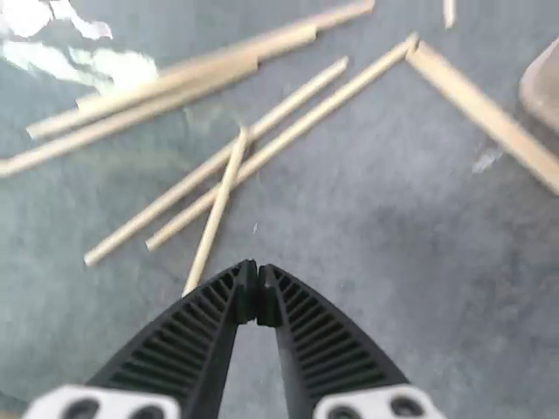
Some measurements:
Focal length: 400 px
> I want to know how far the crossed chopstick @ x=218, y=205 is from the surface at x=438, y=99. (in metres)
0.138m
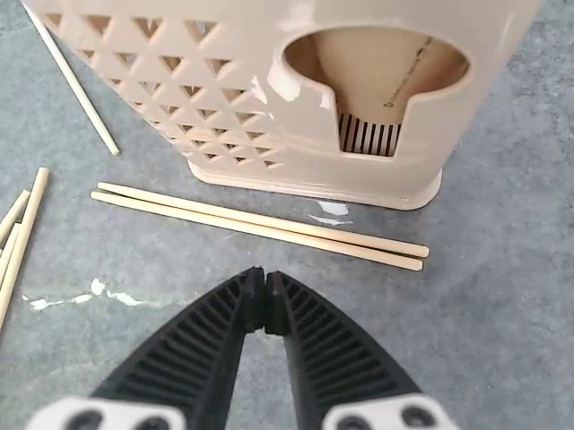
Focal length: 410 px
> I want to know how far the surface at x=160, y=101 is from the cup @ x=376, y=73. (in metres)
0.081m
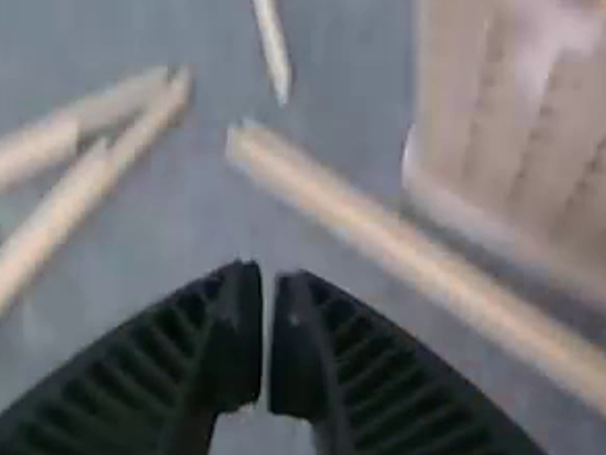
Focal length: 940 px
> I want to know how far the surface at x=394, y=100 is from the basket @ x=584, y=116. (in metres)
0.127m
